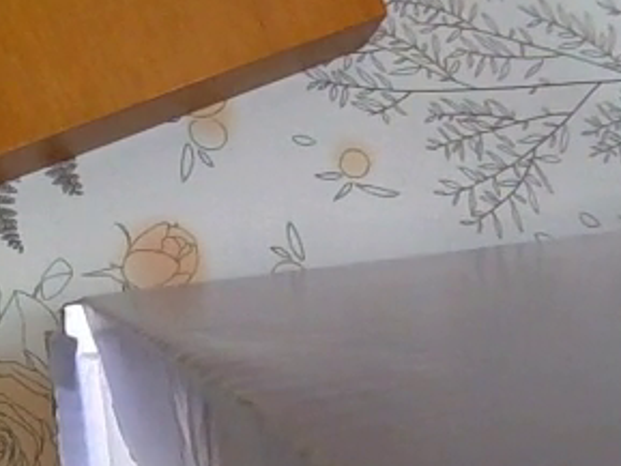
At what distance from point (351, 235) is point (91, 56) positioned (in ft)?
0.255

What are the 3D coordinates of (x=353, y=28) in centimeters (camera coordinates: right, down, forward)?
(1.0, -5.2, 21.5)

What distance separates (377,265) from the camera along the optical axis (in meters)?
0.213

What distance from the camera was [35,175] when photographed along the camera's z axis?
19.3cm

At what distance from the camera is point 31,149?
0.590ft

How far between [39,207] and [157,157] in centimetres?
3.2

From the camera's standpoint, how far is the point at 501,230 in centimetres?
23.1

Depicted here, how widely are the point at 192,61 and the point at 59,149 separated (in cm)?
3.7

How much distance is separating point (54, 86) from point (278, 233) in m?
0.065

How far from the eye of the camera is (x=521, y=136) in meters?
0.242

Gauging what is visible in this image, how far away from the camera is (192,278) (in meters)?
0.198

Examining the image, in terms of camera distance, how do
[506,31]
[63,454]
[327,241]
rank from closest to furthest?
1. [63,454]
2. [327,241]
3. [506,31]

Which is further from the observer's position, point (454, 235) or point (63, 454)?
point (454, 235)

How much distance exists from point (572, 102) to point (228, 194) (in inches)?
4.29

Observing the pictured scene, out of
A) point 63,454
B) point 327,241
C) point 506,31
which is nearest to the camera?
point 63,454

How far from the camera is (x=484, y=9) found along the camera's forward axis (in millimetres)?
252

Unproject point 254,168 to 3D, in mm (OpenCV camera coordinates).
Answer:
(-15, -16, 212)

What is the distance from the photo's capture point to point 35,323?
0.183m

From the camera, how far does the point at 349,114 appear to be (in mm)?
226

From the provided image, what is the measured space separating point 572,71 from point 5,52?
0.163m

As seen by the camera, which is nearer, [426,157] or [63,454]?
[63,454]

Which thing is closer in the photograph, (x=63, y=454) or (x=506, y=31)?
(x=63, y=454)

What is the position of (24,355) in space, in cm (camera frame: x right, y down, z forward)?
(-6.3, 2.7, 18.0)
